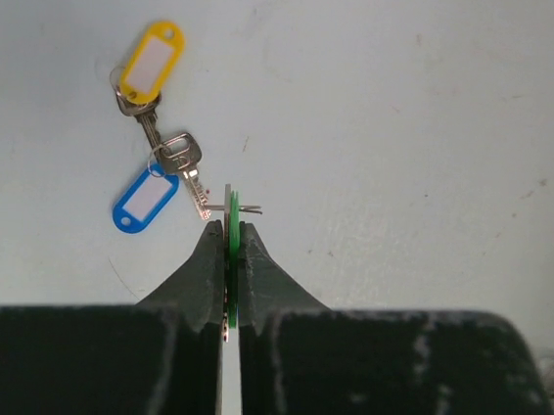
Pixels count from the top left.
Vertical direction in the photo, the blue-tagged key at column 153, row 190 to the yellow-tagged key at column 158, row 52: up.
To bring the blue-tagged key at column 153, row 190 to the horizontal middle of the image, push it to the right.
